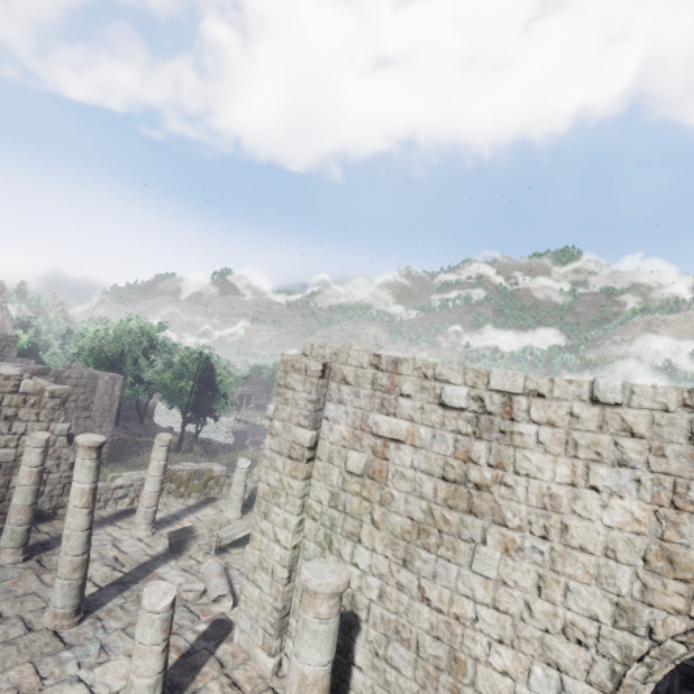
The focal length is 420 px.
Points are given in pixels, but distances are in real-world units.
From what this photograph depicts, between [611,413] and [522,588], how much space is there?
2.94 meters

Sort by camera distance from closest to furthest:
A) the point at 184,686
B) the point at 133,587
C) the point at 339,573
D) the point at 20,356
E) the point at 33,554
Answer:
1. the point at 339,573
2. the point at 184,686
3. the point at 133,587
4. the point at 33,554
5. the point at 20,356

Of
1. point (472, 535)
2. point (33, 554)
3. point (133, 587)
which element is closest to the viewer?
point (472, 535)

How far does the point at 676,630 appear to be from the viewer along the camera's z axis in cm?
521

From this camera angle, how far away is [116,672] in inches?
320

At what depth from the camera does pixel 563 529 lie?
6.11 meters

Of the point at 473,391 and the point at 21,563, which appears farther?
the point at 21,563

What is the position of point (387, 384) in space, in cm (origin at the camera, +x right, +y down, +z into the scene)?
(80, 76, 824)

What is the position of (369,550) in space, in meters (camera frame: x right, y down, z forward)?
(0.42, 3.85, 7.93)

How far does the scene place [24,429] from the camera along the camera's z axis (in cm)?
1340

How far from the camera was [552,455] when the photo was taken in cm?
636

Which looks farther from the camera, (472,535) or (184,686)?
(184,686)

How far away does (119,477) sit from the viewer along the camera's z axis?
53.0ft

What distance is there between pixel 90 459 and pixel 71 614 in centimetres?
330

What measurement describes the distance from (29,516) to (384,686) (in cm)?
1009

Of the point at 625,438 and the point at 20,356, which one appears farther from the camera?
the point at 20,356

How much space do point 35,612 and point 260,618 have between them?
5074 millimetres

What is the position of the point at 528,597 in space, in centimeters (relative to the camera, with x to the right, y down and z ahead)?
(270, 374, 626)

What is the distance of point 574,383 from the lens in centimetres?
633

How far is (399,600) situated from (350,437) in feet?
9.76

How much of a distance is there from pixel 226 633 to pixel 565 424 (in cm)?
885

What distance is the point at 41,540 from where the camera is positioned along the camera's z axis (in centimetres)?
1262

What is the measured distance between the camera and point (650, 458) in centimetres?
561
